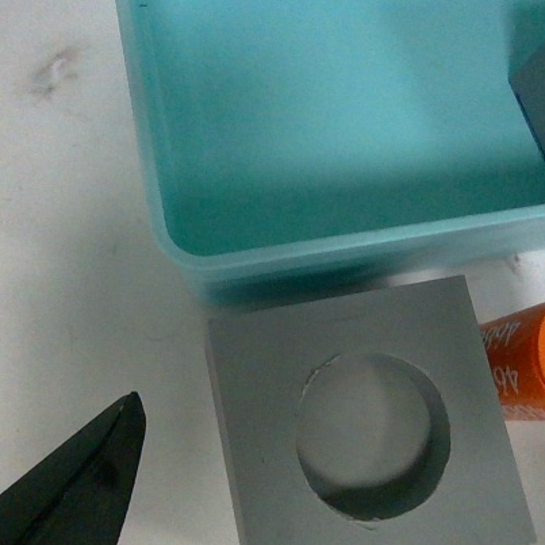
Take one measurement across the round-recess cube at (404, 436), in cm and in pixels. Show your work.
Real size ≈ 8.8 cm
Edges: (227, 470), (502, 418)
Size in the image = √((502 − 227)² + (470 − 418)²) = 280 px
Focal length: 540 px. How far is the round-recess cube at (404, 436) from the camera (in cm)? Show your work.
Depth = focal length × real size ÷ size in the image = 540 × 8.8 ÷ 280 = 17.0 cm
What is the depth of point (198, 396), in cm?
23.5
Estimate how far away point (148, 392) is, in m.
0.232
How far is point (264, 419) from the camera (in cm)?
15.9
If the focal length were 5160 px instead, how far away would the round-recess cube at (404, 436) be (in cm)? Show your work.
Depth = focal length × real size ÷ size in the image = 5160 × 8.8 ÷ 280 = 162.2 cm
